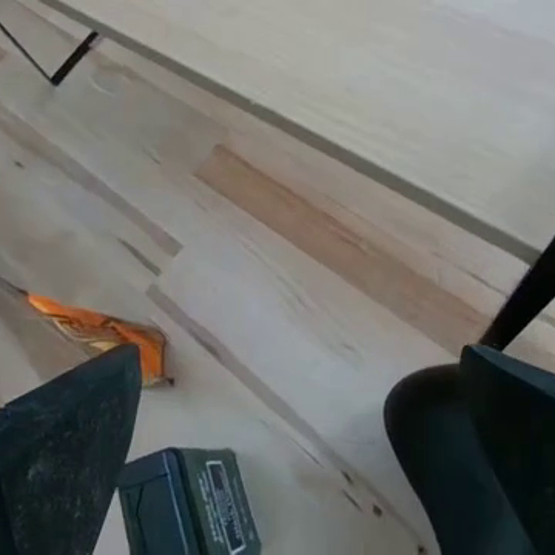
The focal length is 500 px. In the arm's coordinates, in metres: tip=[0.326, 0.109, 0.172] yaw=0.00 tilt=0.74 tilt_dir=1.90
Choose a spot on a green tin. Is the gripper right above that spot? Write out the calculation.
Green tin: at (193, 497)
Spot straight below the gripper: (371, 418)
Gap right in the picture ~ -0.072 m
Gap up in the picture ~ -0.037 m
Picture right, in the arm's axes = (cos(yaw), sin(yaw)) = (cos(0.00), sin(0.00)) = (1.000, 0.000)
Picture up, in the arm's axes = (-sin(yaw), cos(yaw)) = (0.000, 1.000)
Move = gap right * picture right + gap up * picture up = -0.072 * (1.000, 0.000) + (-0.037) * (0.000, 1.000) = (-0.072, -0.037) m
Target = tip + move = (0.326, 0.109) + (-0.072, -0.037) = (0.254, 0.072) m
Distance to move = sqrt((-0.072)**2 + (-0.037)**2) = 0.081 m
Lined up (within 0.02 m)? 0.081 >= 0.02, so no
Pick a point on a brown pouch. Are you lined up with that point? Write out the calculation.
Brown pouch: at (96, 330)
Spot straight below the gripper: (371, 418)
Gap right in the picture ~ -0.138 m
Gap up in the picture ~ 0.044 m
Picture right, in the arm's axes = (cos(yaw), sin(yaw)) = (cos(0.00), sin(0.00)) = (1.000, 0.000)
Picture up, in the arm's axes = (-sin(yaw), cos(yaw)) = (0.000, 1.000)
Move = gap right * picture right + gap up * picture up = -0.138 * (1.000, 0.000) + 0.044 * (0.000, 1.000) = (-0.138, 0.044) m
Target = tip + move = (0.326, 0.109) + (-0.138, 0.044) = (0.188, 0.153) m
Distance to move = sqrt((-0.138)**2 + 0.044**2) = 0.145 m
Lined up (within 0.02 m)? 0.145 >= 0.02, so no
